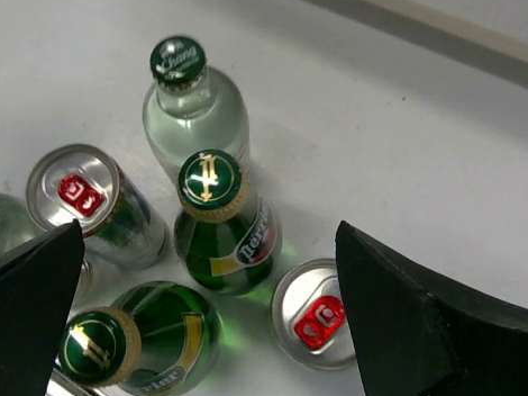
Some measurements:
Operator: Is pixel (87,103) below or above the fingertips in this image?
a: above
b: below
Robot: a: above
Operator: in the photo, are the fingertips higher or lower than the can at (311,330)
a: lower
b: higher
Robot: b: higher
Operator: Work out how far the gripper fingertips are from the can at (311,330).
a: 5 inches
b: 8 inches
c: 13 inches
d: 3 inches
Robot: d: 3 inches
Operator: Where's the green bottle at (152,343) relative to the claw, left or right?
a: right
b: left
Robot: b: left
